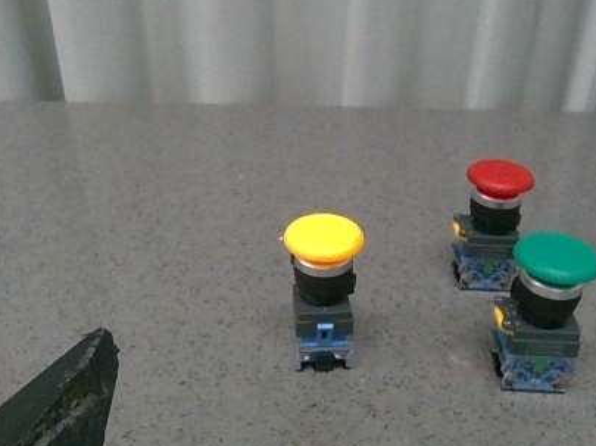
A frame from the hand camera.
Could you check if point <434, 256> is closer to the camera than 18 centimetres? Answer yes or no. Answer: no
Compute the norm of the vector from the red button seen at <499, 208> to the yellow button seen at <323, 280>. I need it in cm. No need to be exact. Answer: about 12 centimetres
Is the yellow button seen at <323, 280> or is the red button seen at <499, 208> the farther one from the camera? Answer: the red button
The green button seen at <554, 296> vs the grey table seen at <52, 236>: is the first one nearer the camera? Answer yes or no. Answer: yes
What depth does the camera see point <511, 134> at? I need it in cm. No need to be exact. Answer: about 61 centimetres
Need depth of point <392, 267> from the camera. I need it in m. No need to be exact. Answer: about 0.39 metres
